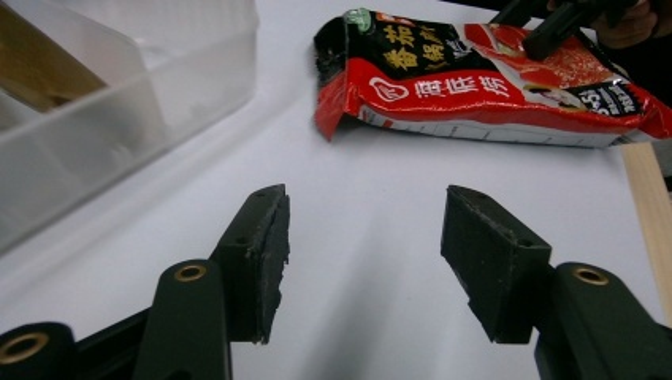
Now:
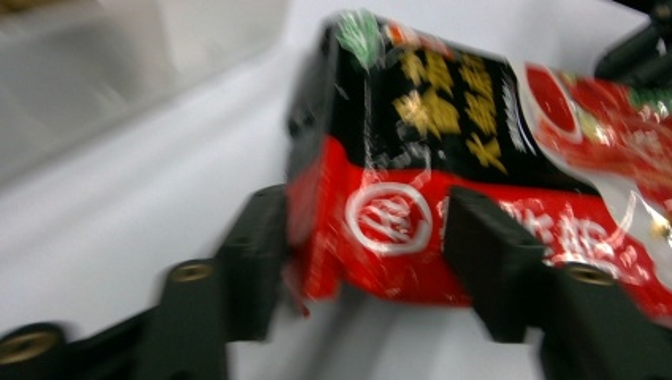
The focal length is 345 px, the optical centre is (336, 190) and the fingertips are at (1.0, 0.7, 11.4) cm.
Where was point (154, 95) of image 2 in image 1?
[157, 148]
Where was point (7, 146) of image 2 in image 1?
[51, 194]
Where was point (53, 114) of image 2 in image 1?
[81, 168]
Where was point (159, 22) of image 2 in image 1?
[153, 95]
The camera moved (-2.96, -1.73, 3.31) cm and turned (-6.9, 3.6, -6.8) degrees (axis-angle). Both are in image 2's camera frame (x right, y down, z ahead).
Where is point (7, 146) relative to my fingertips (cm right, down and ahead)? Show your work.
Match in image 1: (51, 194)
Lens distortion: small
With the camera's turn undone = (51, 194) rotated by (6.9, -3.6, 6.8) degrees = (13, 114)
Parallax in y = 114 - 146 = -32 px
Pixels from centre = 114 - 190 = -76 px
Depth = (focal length * move down - pixels from centre * move ahead) / parallax = (345 * (-1.73) - (-76) * 3.31) / (-32) = (-596.85 - (-251.56)) / (-32) = -345.29 / (-32) = 10.8 cm
Right of the camera = (x - centre x) * depth / focal length = (7 - 336) * 10.8 / 345 = -10.3 cm
Down from the camera = (y - centre y) * depth / focal length = (146 - 190) * 10.8 / 345 = -1.4 cm
Offset = (right, down, depth) - fingertips = (-10.3, -1.4, 10.8) - (1.0, 0.7, 11.4) = (-11.3, -2.1, -0.6) cm
Would the fingertips close on that exact spot? no
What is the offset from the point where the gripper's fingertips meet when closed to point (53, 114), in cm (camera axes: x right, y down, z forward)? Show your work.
Match in image 1: (81, 168)
Lens distortion: small
With the camera's turn undone = (81, 168) rotated by (6.9, -3.6, 6.8) degrees = (47, 90)
Parallax in y = 90 - 114 = -24 px
Pixels from centre = 90 - 190 = -100 px
Depth = (focal length * move down - pixels from centre * move ahead) / parallax = (345 * (-1.73) - (-100) * 3.31) / (-24) = (-596.85 - (-331)) / (-24) = -265.85 / (-24) = 11.1 cm
Right of the camera = (x - centre x) * depth / focal length = (53 - 336) * 11.1 / 345 = -9.1 cm
Down from the camera = (y - centre y) * depth / focal length = (114 - 190) * 11.1 / 345 = -2.4 cm
Offset = (right, down, depth) - fingertips = (-9.1, -2.4, 11.1) - (1.0, 0.7, 11.4) = (-10.1, -3.1, -0.3) cm
Would the fingertips close on that exact spot? no
